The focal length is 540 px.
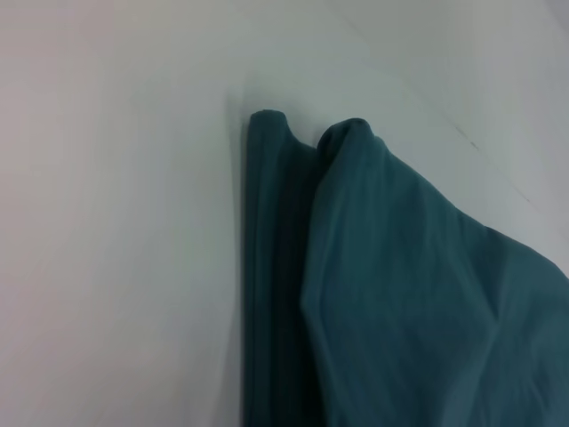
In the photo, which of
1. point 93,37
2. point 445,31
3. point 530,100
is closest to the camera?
point 93,37

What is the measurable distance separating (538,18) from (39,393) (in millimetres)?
985

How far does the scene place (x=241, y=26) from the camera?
11.68 inches

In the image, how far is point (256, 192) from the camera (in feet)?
0.85

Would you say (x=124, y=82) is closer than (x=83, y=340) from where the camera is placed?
No

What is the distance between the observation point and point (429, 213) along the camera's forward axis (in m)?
0.35

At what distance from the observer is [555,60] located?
904mm

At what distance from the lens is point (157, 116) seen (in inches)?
9.16

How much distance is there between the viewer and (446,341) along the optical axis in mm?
319

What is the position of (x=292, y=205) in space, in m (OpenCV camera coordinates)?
(0.007, -0.006, 0.267)

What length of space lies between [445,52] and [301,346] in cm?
38.5

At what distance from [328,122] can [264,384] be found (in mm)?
169

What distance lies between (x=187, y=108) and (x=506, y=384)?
28.8 centimetres

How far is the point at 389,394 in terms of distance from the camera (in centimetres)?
27.2

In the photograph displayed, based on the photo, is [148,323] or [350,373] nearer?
[148,323]

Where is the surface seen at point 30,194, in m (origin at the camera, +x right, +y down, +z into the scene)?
(-0.082, -0.008, 0.182)

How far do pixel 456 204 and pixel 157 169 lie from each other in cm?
27.9

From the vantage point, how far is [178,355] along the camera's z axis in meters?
0.20

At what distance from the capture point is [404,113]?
1.358ft

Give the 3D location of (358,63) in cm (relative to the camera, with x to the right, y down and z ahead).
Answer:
(5.7, -10.9, 38.4)

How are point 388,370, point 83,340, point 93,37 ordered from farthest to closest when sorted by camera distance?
point 388,370 → point 93,37 → point 83,340

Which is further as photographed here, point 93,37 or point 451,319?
point 451,319

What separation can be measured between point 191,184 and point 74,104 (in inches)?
2.24
